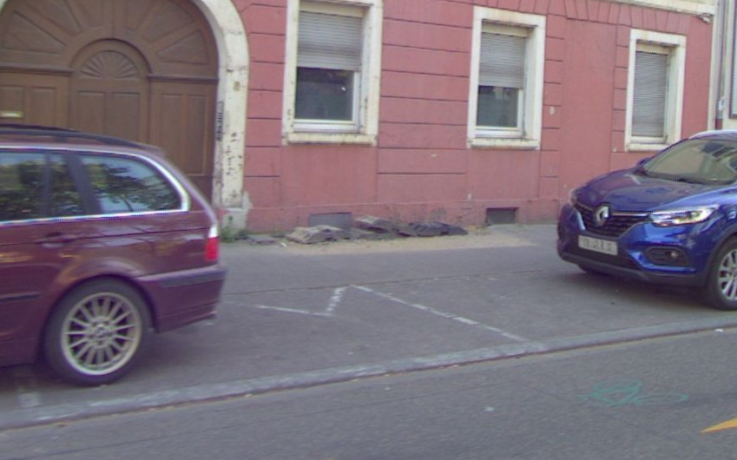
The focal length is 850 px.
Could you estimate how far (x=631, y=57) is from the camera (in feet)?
46.9

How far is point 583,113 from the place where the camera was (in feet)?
44.4

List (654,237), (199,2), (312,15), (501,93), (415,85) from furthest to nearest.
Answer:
1. (501,93)
2. (415,85)
3. (312,15)
4. (199,2)
5. (654,237)

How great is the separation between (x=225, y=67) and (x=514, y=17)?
4760mm

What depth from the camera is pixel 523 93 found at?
42.1 ft

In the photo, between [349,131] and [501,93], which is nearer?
[349,131]

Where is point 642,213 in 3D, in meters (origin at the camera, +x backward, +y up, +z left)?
(-8.22, 0.16, -2.57)

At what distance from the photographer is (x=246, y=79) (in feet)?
32.7

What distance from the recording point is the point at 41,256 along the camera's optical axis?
476 cm

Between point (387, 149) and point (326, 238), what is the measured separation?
1809mm

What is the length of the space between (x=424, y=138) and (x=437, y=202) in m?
0.89

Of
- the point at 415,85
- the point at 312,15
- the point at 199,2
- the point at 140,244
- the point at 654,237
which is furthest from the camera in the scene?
the point at 415,85

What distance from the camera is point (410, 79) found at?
11.4 m

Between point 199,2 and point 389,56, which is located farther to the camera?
point 389,56

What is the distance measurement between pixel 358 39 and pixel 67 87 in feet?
12.6

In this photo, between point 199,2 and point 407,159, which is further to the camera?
point 407,159

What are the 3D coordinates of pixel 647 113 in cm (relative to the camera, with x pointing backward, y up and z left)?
(-1471, 193, -473)

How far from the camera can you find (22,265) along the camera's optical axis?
4.73 m

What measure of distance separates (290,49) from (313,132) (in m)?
1.04

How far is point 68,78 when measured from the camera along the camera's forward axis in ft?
29.6

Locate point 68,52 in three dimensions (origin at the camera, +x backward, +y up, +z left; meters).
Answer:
(-8.96, 1.84, 3.25)

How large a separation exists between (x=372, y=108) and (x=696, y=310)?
4867 millimetres

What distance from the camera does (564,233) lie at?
872 cm
